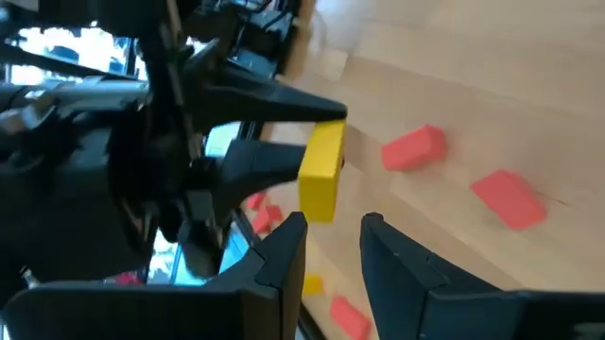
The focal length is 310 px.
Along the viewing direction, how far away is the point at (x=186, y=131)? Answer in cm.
It's 16.0 centimeters away.

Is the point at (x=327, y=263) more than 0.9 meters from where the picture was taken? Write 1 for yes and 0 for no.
0

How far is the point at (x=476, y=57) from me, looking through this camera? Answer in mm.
Roughly 308 millimeters.

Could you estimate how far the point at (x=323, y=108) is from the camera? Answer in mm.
It's 163 millimeters away.

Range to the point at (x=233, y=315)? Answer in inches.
1.4 inches, roughly.

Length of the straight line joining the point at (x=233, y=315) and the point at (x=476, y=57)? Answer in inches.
14.0 inches

